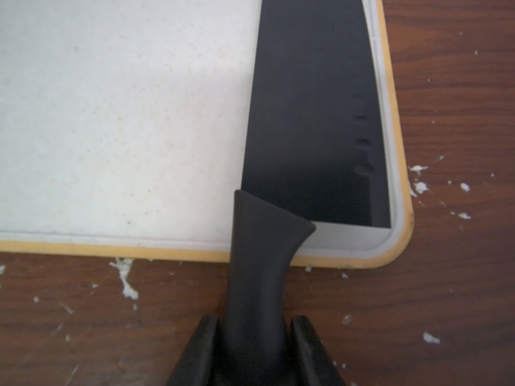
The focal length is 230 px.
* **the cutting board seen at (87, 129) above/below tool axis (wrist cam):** 6.1 cm up
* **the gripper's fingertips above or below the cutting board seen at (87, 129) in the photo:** below
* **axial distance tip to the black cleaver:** 6.4 cm
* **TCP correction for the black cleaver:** 3.6 cm to the right; 6.9 cm up
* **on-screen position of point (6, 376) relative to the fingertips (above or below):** below
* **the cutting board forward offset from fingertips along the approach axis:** 5.9 cm
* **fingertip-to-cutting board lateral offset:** 8.4 cm to the left
